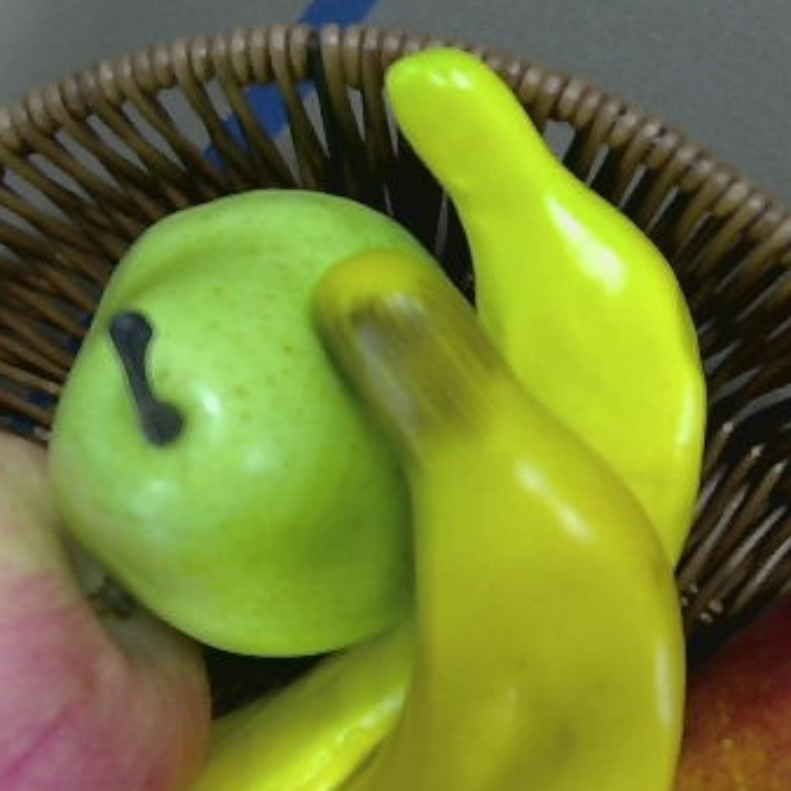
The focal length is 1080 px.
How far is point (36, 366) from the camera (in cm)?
21.2
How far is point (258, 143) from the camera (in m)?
0.184
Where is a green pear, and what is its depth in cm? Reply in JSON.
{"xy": [225, 476], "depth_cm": 13.3}
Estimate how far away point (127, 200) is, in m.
0.195
